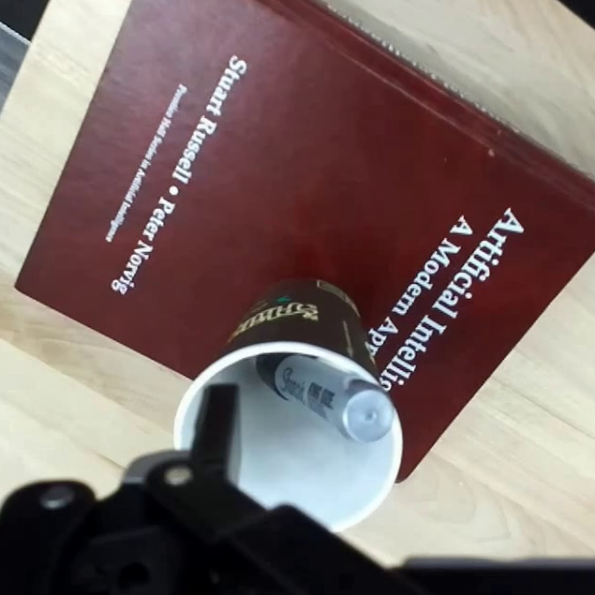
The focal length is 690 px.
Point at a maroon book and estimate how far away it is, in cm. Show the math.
Location: (257, 187)
Opposite edges: (89, 108), (528, 328)
Size in the image = sqrt((528 - 89)^2 + (328 - 108)^2) = 491 px
True size: about 24.1 cm
Distance from the camera = focal length * true size / size in the image = 690 * 24.1 / 491 = 33.9 cm
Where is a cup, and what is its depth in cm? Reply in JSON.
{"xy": [304, 319], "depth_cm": 28.0}
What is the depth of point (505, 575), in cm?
9.5
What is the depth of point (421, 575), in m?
0.10
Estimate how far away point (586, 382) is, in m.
0.41
